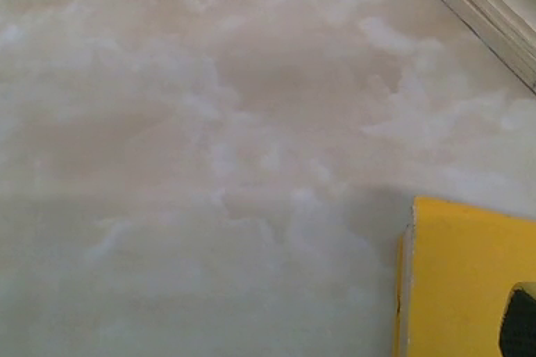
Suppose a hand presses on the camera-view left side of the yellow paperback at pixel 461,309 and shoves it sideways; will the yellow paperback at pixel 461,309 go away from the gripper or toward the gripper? away from the gripper
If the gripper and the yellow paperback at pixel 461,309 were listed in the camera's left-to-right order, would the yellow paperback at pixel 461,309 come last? yes
